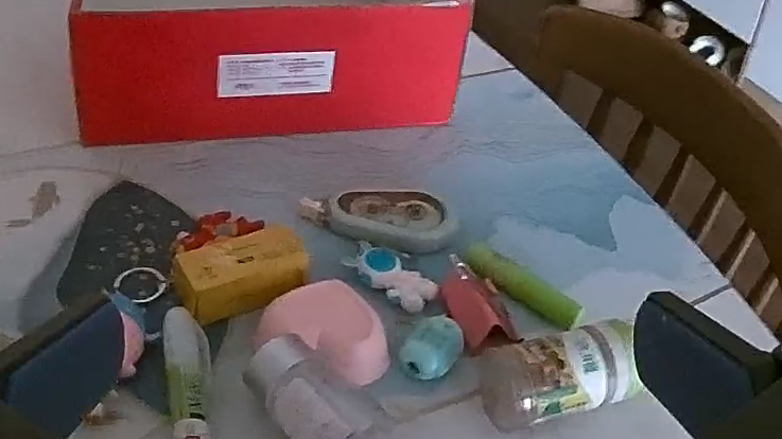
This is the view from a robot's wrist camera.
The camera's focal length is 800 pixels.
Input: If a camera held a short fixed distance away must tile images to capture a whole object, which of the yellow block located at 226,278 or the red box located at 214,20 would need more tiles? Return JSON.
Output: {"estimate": "the red box"}
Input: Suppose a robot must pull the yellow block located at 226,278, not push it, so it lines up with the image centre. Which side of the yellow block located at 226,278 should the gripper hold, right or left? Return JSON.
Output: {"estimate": "right"}
